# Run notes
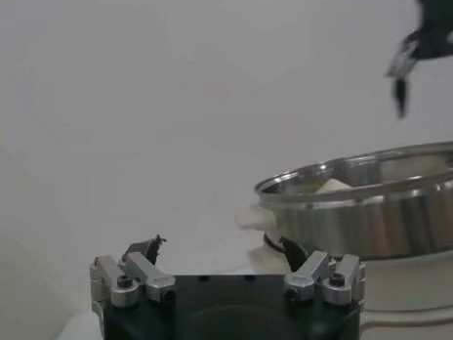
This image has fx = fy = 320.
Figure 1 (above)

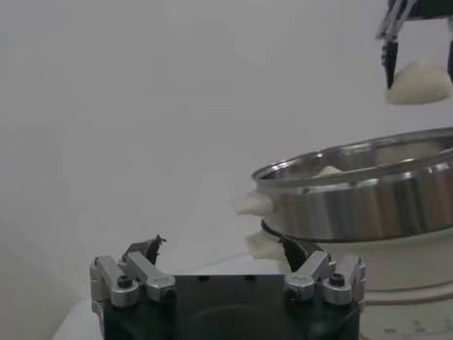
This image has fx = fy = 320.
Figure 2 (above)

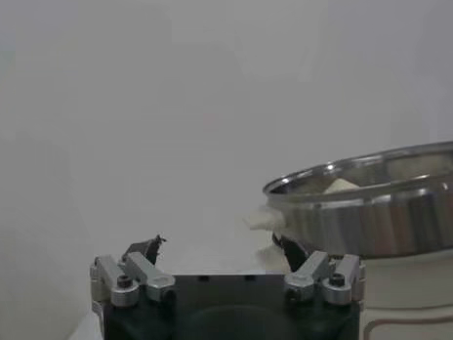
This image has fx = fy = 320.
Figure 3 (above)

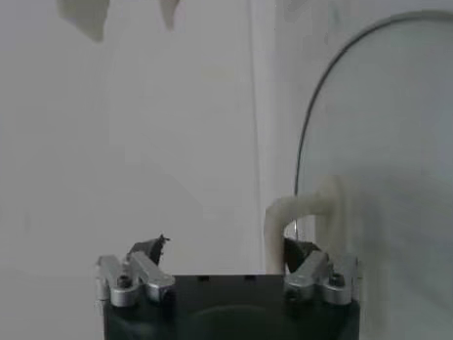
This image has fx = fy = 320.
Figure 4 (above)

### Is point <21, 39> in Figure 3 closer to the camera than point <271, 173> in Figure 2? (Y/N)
N

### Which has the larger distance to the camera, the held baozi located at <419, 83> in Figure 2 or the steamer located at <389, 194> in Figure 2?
the held baozi

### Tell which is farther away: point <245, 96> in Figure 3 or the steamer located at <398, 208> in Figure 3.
point <245, 96> in Figure 3

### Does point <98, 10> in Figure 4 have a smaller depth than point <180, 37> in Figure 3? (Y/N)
Y

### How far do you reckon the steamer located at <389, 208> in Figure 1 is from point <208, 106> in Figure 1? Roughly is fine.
19 inches

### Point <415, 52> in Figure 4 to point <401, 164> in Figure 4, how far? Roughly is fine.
2 inches

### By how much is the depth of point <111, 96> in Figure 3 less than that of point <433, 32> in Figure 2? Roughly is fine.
6 inches

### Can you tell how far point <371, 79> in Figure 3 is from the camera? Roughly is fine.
31 inches

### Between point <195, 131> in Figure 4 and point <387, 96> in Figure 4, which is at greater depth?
point <195, 131> in Figure 4

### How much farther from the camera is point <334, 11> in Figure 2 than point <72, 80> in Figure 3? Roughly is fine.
4 inches

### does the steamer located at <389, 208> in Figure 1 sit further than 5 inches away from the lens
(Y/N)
Y

